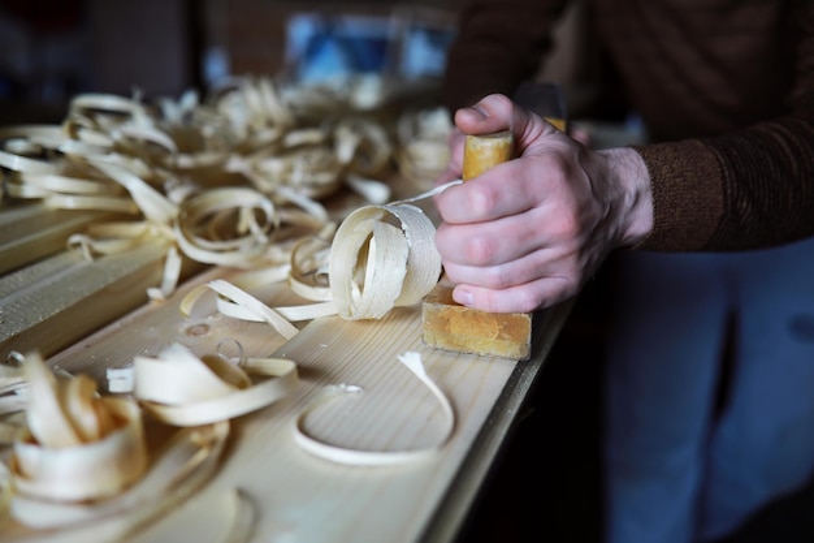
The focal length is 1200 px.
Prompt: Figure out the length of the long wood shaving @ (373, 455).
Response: 0.090 metres

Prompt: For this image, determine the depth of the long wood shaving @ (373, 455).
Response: 0.673 metres

